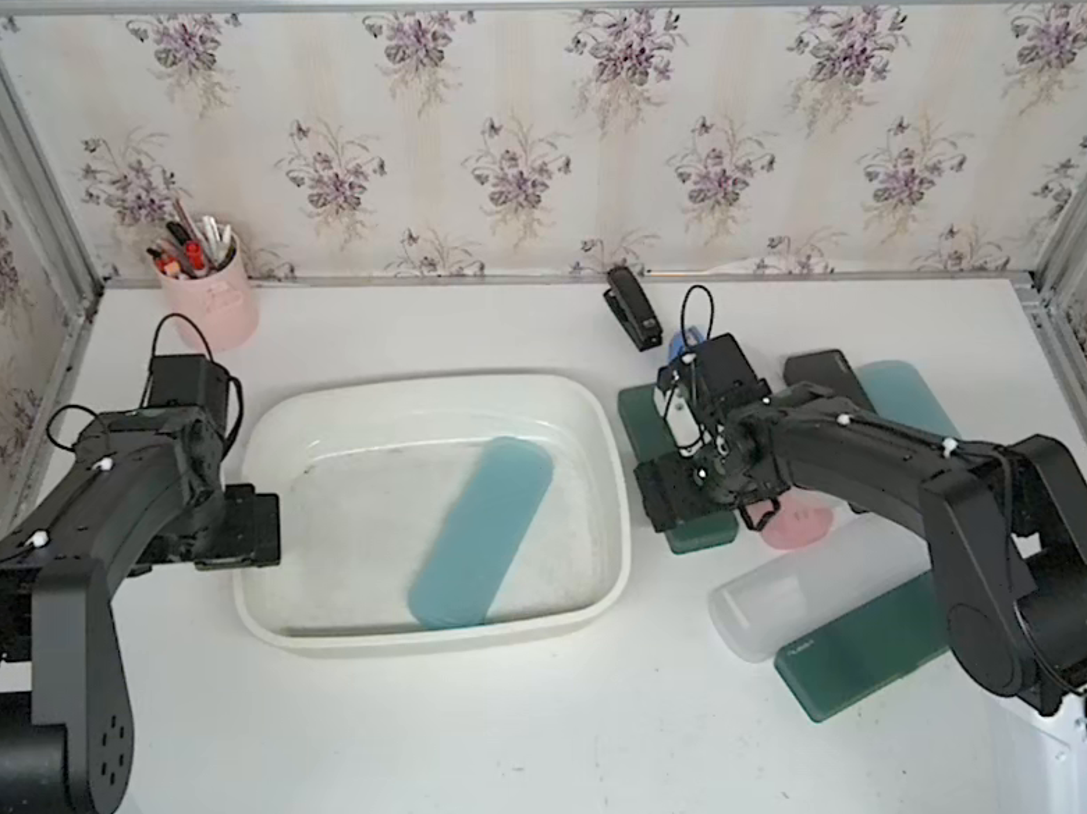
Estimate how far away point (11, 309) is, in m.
1.116
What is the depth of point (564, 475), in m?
1.053
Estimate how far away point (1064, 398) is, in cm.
114.5
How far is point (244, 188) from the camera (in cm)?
117.4
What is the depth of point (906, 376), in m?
1.132
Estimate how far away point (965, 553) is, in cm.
55.8
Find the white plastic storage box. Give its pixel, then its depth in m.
(370, 466), 1.060 m
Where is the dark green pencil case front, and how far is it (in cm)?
(832, 668), 90.9 cm
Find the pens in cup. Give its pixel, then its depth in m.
(181, 258), 1.073 m
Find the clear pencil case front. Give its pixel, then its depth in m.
(759, 611), 0.943 m
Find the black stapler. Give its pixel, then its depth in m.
(631, 306), 1.163 m
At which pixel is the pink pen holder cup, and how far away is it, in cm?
(224, 299), 109.9 cm
